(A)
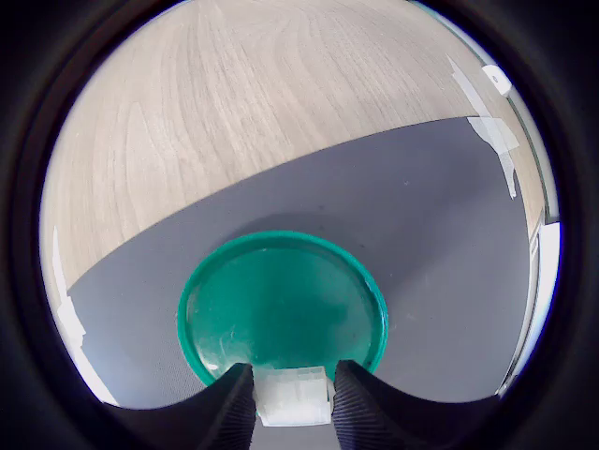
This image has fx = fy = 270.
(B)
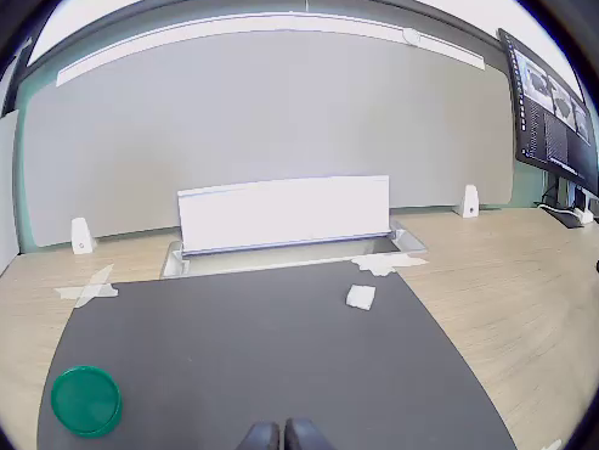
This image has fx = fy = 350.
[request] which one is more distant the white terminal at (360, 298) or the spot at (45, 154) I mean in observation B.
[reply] The spot at (45, 154)
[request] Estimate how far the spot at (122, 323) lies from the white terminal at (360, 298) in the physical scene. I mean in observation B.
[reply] 24.5 cm
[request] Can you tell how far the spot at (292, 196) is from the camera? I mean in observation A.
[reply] 10.2 cm
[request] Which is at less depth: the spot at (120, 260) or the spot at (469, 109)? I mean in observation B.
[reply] The spot at (120, 260)
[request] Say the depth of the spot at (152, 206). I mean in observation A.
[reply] 9.6 cm
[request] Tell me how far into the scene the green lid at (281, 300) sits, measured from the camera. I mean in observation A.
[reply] 9.8 cm
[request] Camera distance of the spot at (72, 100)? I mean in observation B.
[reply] 37.3 cm
